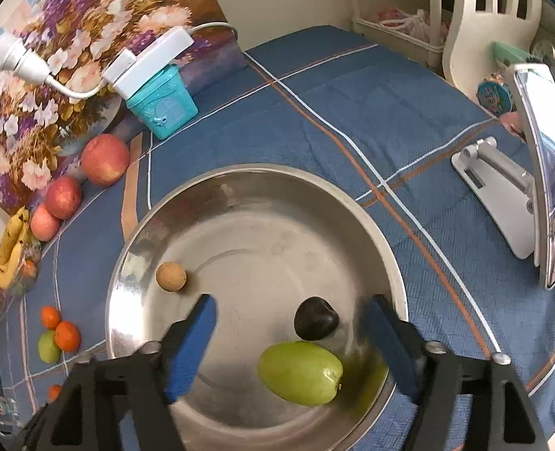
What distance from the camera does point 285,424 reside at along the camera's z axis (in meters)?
0.128

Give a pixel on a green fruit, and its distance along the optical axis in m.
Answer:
(301, 372), 0.115 m

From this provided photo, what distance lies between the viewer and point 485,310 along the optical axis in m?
0.120

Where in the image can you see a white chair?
[489, 8]

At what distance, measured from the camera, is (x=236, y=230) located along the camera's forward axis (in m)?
0.205

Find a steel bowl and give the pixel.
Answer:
(251, 181)

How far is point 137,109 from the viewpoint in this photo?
257 mm

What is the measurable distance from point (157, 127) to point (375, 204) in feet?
0.951

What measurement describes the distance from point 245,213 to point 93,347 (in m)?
0.236

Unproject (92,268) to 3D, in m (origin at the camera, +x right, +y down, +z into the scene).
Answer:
(-0.232, 0.051, 0.243)

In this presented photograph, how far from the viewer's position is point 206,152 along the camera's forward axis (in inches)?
10.04

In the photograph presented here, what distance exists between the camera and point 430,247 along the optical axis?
154mm

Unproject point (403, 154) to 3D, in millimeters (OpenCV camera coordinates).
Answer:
(108, -63, 188)

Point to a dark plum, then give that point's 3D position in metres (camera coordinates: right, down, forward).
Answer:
(317, 317), at (0.023, 0.055, 0.140)

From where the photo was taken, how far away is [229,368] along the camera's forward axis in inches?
6.26

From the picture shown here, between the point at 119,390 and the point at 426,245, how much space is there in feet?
0.634

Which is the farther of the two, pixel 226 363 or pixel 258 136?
pixel 258 136

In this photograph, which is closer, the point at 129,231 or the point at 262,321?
the point at 262,321

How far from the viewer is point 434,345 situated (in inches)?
2.55

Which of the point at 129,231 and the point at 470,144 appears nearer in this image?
the point at 470,144

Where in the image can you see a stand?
(546, 170)

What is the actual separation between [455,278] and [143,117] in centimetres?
37.7
